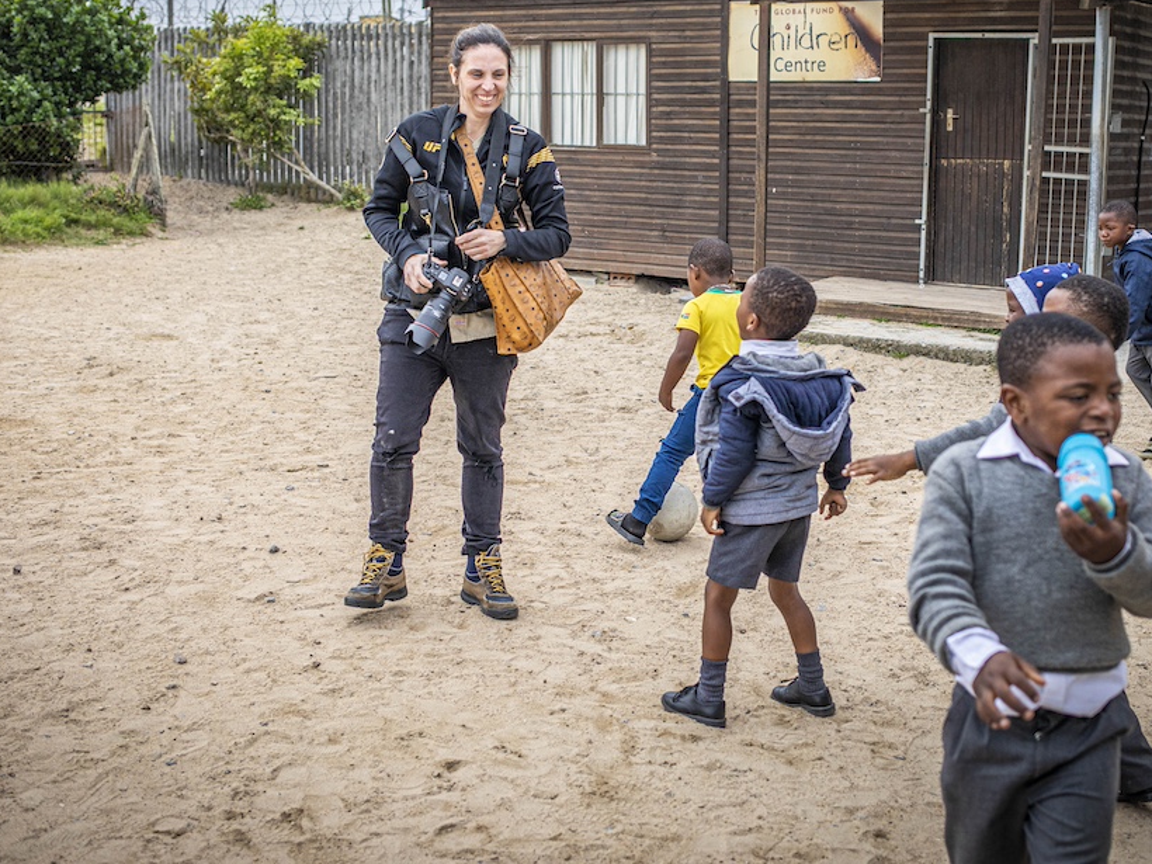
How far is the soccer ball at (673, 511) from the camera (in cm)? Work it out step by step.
Endpoints: (690, 489), (660, 541)
Actual span ≈ 24.8 cm
Apparent span = √((690 − 660)² + (541 − 489)²) = 60 px
Focal length ≈ 1370 px
Distance = focal length × actual span ÷ apparent span = 1370 × 24.8 ÷ 60 = 566.3 cm
